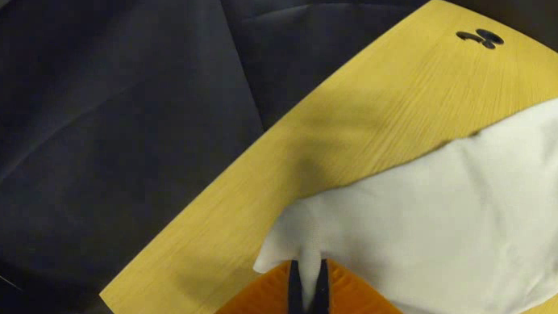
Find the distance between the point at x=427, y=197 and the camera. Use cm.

around 18.9 cm

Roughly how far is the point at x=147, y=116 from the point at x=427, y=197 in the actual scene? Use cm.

around 45.6 cm

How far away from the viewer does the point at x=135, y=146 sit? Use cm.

around 44.0 cm

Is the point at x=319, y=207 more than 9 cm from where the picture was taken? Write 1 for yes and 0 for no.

1

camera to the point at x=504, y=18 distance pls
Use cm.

around 29.4 cm

